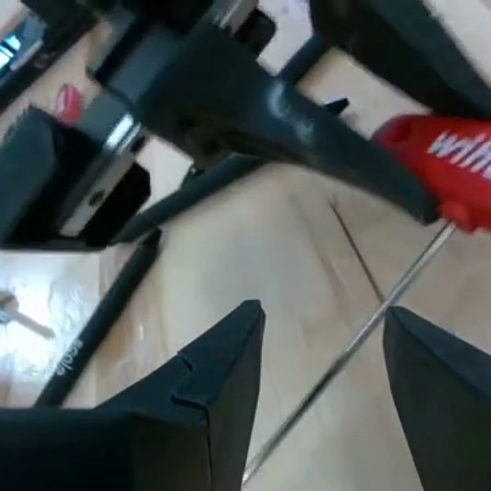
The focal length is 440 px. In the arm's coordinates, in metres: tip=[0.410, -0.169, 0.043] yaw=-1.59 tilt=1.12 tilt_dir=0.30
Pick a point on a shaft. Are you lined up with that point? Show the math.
Shaft: at (362, 340)
Spot straight below the gripper: (381, 372)
Error right in the picture ≈ -0.005 m
Error up in the picture ≈ 0.012 m
Picture right, in the arm's axes = (cos(yaw), sin(yaw)) = (cos(-1.59), sin(-1.59)) = (-0.019, -1.000)
Picture up, in the arm's axes = (-sin(yaw), cos(yaw)) = (1.000, -0.019)
Move = error right · picture right + error up · picture up = -0.005 · (-0.019, -1.000) + 0.012 · (1.000, -0.019) = (0.012, 0.005) m
Goal = tip + move = (0.410, -0.169) + (0.012, 0.005) = (0.422, -0.164) m
Length of the move = √(0.012² + 0.005²) = 0.013 m
Lined up (within 0.02 m)? 0.013 < 0.02, so yes
